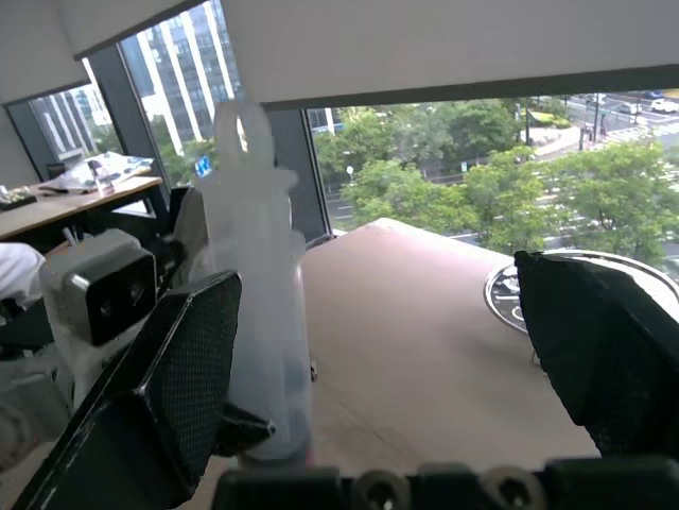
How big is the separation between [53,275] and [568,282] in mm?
211

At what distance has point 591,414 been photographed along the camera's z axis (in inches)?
2.91

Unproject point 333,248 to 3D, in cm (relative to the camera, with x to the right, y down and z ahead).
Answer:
(0.0, -1.0, 91.3)

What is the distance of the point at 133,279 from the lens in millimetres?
210

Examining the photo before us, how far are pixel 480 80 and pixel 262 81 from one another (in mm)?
554

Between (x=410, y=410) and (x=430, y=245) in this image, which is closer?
(x=410, y=410)

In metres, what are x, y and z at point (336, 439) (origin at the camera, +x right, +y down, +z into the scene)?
(0.004, 0.198, 0.445)

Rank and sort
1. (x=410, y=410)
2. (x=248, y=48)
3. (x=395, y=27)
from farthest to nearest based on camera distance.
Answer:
(x=248, y=48)
(x=395, y=27)
(x=410, y=410)

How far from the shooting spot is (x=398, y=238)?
90.1 centimetres

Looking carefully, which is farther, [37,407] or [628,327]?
[37,407]

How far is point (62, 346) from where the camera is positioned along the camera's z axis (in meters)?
0.217

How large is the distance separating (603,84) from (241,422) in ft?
1.914

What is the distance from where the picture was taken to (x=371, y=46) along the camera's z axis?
0.741 m

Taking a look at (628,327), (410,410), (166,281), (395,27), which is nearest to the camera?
(628,327)

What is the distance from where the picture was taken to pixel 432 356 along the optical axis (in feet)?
1.751

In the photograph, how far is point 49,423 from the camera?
9.88 inches

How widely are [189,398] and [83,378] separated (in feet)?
0.593

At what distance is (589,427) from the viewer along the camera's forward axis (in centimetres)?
7.5

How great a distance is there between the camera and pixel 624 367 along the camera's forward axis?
66mm

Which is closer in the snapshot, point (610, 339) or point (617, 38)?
point (610, 339)

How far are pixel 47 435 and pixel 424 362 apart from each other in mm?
397

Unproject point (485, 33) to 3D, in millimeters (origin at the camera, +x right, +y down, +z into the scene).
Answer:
(216, -312, 595)

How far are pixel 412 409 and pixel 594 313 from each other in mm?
421
